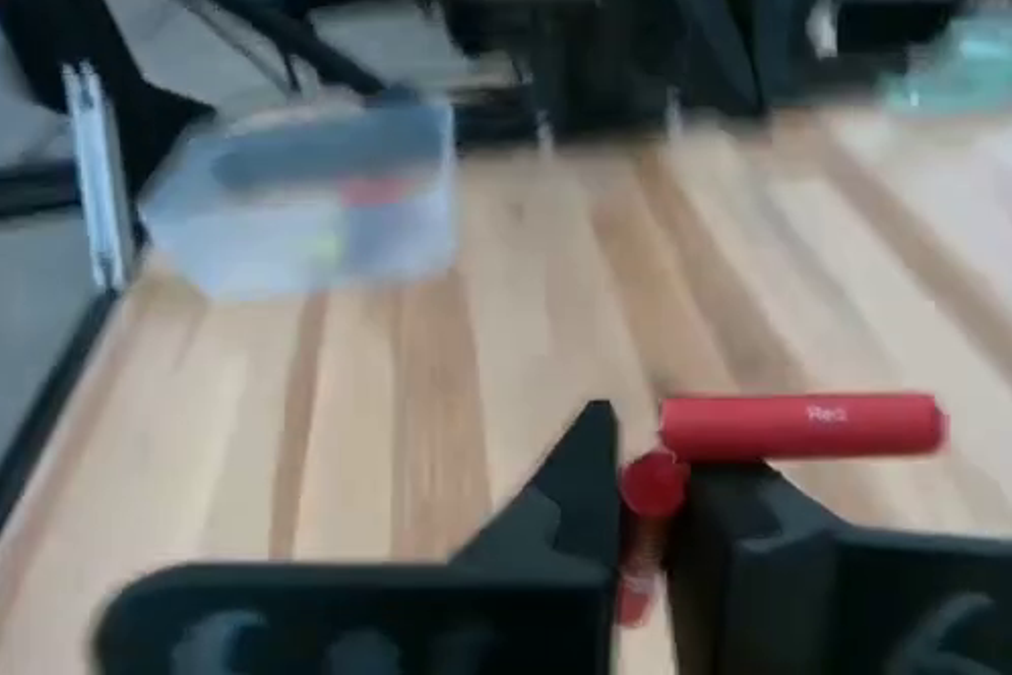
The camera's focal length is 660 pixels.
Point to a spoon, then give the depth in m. No spoon visible.
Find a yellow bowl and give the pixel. No yellow bowl in view.
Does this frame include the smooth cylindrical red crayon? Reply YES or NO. YES.
